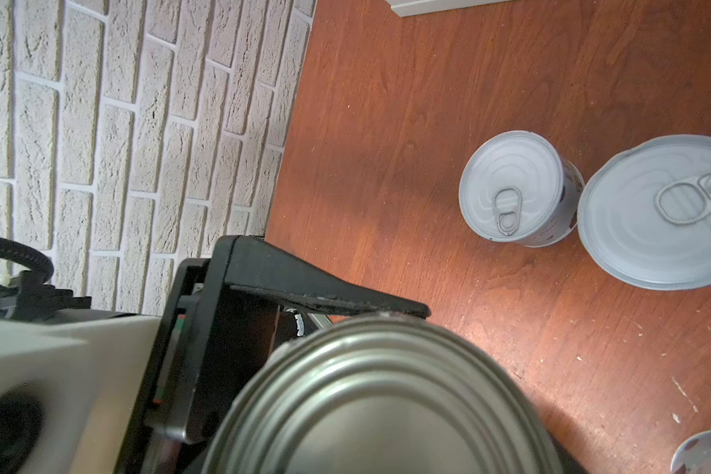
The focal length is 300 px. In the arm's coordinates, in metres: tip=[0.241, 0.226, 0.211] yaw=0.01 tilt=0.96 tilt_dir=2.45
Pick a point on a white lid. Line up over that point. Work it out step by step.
White lid: pixel (677, 208)
Going straight down, the gripper lands at: (572, 330)
Offset right in the picture ≈ 0.067 m
Offset up in the picture ≈ 0.072 m
Picture right, in the arm's axes = (cos(yaw), sin(yaw)) = (cos(0.01), sin(0.01)) = (1.000, 0.010)
Picture up, in the arm's axes = (-sin(yaw), cos(yaw)) = (-0.010, 1.000)
Move = offset right × picture right + offset up × picture up = 0.067 × (1.000, 0.010) + 0.072 × (-0.010, 1.000) = (0.066, 0.073) m
Goal = tip + move = (0.241, 0.226) + (0.066, 0.073) = (0.307, 0.299) m
Distance to move = √(0.066² + 0.073²) = 0.098 m
Lined up already (within 0.02 m)? 0.098 ≥ 0.02, so no
